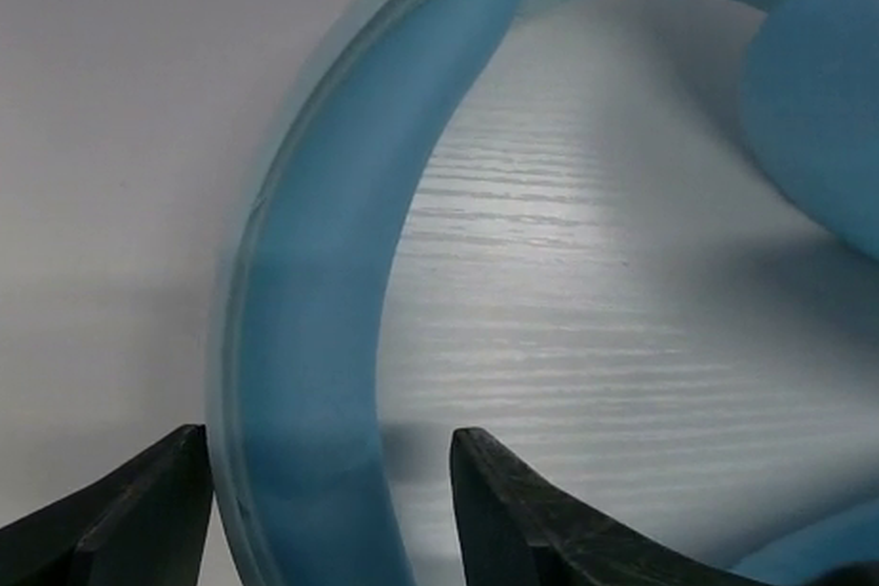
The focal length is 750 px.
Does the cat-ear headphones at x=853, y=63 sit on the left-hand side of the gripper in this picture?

no

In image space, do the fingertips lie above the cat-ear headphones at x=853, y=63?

No.

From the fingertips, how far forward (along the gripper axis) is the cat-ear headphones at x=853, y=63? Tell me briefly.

About 0.9 in.

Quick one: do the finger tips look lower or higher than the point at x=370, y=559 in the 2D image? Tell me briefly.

The finger tips are higher in the 2D image.

